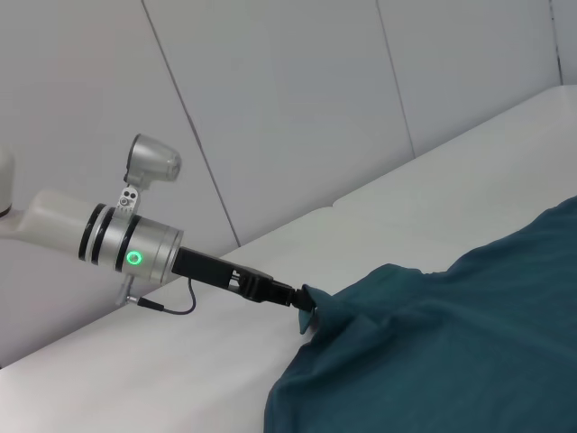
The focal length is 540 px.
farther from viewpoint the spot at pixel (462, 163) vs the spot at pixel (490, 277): the spot at pixel (462, 163)
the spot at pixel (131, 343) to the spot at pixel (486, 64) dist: 84.9 cm
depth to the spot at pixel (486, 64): 110.2 cm
